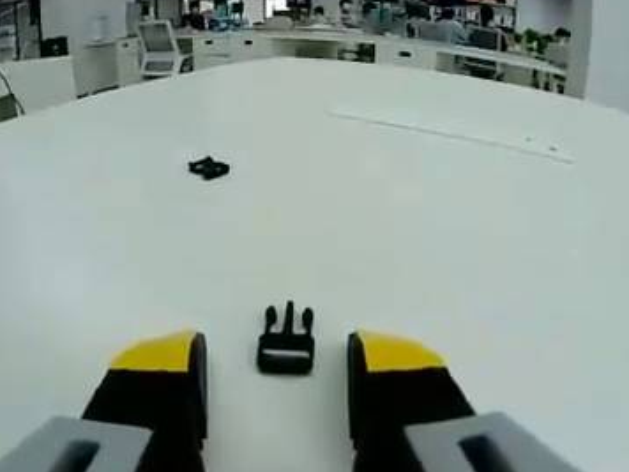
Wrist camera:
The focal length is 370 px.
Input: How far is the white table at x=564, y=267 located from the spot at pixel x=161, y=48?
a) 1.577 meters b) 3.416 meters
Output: b
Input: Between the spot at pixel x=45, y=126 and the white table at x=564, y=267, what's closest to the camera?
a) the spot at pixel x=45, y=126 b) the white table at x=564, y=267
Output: b
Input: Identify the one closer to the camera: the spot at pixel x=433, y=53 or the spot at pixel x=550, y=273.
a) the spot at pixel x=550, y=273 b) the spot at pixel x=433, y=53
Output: a
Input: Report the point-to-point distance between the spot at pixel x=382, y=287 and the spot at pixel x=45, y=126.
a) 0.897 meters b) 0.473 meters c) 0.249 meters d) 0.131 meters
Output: b
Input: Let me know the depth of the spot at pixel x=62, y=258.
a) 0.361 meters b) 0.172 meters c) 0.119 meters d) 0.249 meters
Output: b
